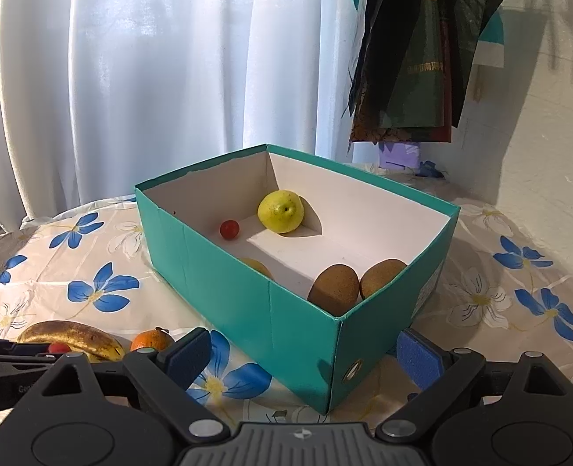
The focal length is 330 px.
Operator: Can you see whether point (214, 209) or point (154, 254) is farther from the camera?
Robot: Point (214, 209).
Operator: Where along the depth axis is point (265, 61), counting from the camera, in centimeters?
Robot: ~56.8 cm.
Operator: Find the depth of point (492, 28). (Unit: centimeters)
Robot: ~35.3 cm.
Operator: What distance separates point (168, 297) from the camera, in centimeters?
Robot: ~34.8 cm.
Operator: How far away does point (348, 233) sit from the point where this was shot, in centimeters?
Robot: ~42.2 cm.
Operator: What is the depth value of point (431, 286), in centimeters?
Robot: ~30.6 cm.
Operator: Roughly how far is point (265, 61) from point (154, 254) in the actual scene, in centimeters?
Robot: ~42.2 cm.
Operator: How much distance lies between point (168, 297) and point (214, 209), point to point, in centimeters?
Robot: ~14.7 cm.
